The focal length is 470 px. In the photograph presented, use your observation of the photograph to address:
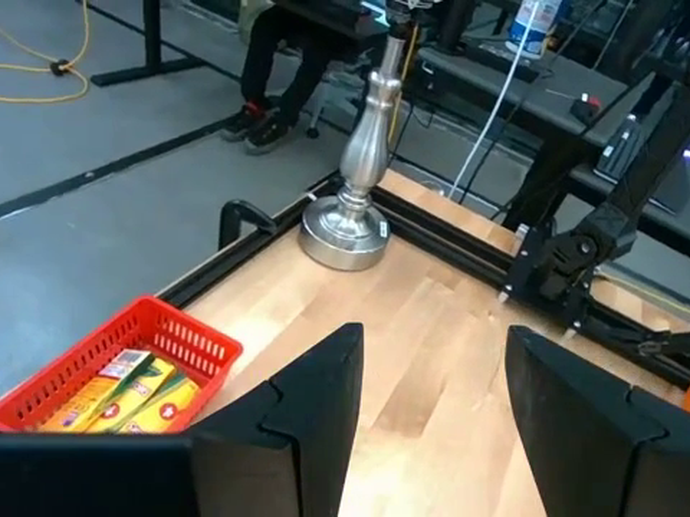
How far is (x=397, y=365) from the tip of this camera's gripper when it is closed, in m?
0.45

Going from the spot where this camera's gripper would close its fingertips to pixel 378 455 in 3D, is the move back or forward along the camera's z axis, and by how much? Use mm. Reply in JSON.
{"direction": "forward", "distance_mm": 341}

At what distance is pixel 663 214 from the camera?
35.47 inches

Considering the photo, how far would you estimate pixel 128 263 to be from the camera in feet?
5.82

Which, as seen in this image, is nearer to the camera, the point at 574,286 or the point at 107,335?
the point at 107,335

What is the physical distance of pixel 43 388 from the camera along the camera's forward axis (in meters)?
0.39

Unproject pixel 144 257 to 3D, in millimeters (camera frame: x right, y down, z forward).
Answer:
(-745, -2, 1817)

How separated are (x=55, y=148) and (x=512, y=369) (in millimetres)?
2537

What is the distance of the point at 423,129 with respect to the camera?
10.807 feet

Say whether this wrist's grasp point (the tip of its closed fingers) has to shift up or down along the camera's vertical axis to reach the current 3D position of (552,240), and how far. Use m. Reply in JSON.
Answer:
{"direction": "up", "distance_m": 0.045}

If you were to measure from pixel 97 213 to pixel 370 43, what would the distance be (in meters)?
1.33

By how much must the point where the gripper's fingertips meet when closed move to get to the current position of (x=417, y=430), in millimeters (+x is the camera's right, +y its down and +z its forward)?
(56, 159, 371)

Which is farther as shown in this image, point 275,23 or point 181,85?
point 181,85

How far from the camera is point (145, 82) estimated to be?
2901mm

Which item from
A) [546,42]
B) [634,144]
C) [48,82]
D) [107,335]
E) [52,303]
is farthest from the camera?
[48,82]

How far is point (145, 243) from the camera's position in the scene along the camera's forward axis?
187.9 centimetres

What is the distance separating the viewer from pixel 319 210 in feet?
2.19

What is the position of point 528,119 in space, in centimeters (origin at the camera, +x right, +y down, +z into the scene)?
(39.9, -30.2, 97.8)

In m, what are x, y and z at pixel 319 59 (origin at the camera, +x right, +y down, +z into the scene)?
(-0.116, -0.959, 2.266)

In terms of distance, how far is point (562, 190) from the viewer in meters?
1.00

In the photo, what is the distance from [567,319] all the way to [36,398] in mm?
617

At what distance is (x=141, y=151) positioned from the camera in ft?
7.66

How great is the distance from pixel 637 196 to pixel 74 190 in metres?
2.10

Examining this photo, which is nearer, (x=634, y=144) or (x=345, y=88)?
(x=634, y=144)

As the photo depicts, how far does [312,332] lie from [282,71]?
2890 millimetres

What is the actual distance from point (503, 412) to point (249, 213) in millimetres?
409

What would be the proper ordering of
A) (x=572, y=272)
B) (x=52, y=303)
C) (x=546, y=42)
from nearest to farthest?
(x=572, y=272)
(x=546, y=42)
(x=52, y=303)
